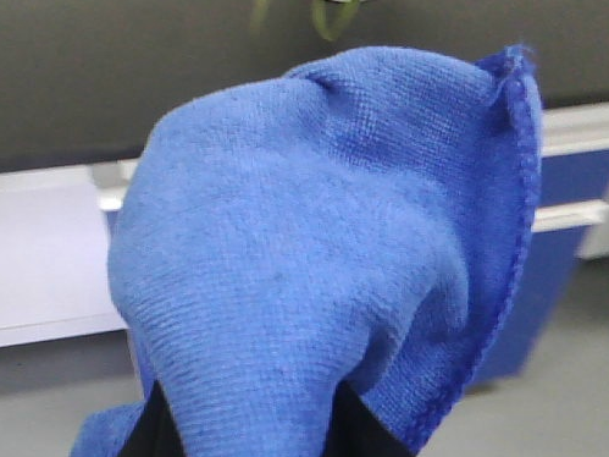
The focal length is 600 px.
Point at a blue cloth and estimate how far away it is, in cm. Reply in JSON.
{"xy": [325, 221], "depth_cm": 11.3}
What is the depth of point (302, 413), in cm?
9.3
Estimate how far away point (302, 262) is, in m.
0.106
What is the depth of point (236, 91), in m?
0.117
